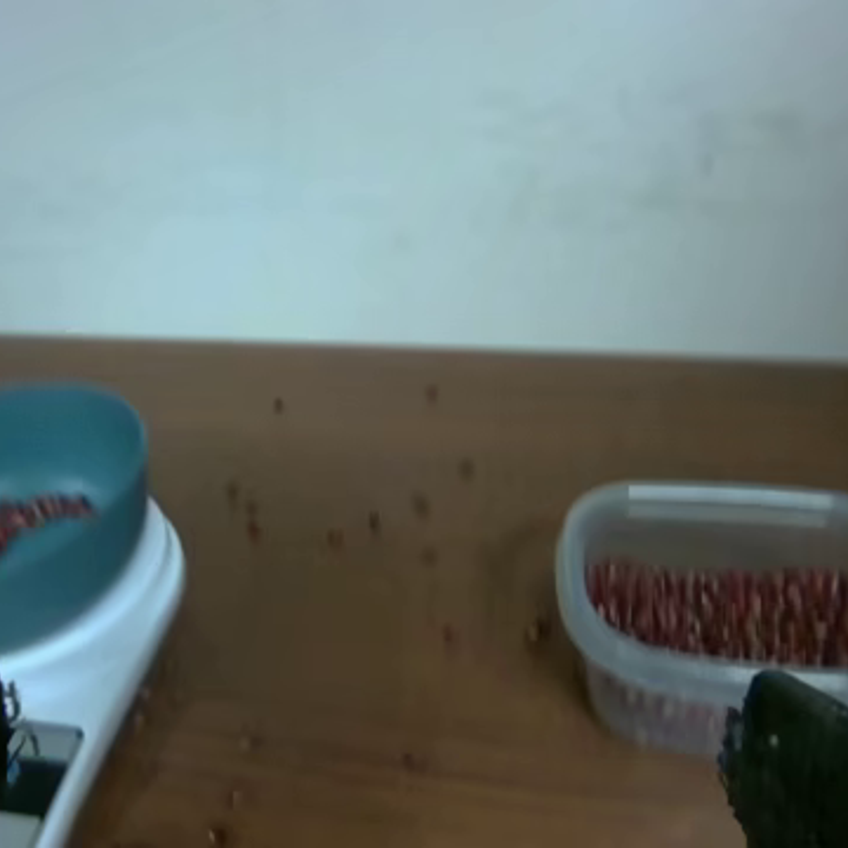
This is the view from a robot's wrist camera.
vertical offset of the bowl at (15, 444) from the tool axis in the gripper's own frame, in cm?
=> 12.3 down
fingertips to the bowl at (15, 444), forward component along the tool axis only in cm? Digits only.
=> 32.2
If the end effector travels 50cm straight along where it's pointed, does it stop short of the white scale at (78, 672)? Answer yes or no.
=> No.
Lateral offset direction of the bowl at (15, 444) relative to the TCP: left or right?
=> left
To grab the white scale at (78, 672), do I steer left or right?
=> left
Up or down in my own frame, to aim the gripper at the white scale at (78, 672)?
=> down
